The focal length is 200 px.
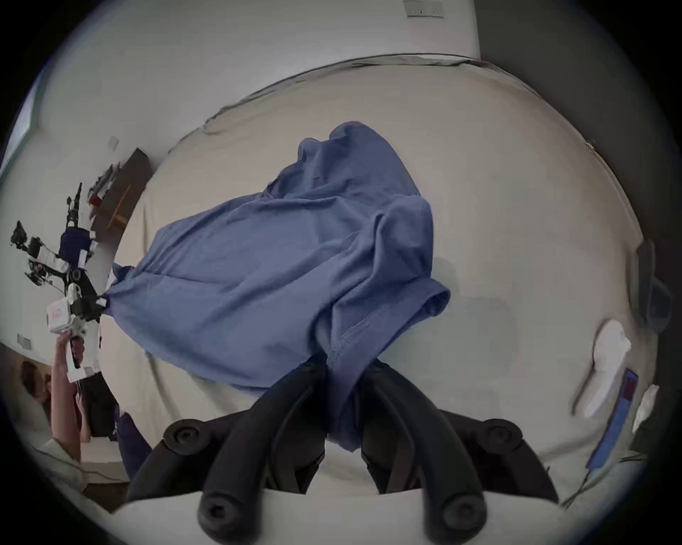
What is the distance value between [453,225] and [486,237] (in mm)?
43

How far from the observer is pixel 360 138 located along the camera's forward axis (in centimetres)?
28.6

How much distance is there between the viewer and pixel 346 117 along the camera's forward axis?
349 millimetres

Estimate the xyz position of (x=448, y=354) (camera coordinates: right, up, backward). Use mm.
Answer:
(104, -78, -167)

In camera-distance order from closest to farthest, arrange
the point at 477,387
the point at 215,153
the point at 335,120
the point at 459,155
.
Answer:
the point at 477,387
the point at 459,155
the point at 335,120
the point at 215,153

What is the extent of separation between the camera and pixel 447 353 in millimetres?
168

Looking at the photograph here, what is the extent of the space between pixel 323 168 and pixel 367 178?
71 millimetres

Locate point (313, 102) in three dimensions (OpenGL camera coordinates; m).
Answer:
(-0.078, 0.477, -0.430)

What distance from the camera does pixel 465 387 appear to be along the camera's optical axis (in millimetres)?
151

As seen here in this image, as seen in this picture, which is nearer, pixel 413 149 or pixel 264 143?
pixel 413 149

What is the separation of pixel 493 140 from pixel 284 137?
425mm

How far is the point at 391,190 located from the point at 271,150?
0.302 m

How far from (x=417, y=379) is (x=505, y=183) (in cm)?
28.1

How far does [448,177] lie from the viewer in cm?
23.1

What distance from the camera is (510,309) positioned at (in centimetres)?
16.0

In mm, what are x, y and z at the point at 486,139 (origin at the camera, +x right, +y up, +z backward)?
(250, 231, -237)

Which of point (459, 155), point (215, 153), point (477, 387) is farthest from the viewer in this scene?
point (215, 153)

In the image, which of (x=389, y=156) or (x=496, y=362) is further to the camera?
(x=389, y=156)

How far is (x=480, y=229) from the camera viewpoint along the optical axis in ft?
0.644

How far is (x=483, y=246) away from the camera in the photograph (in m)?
0.190

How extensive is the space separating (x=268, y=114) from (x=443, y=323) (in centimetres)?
71.1

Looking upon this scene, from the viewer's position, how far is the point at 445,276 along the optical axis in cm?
19.3

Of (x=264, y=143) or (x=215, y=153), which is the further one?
(x=215, y=153)
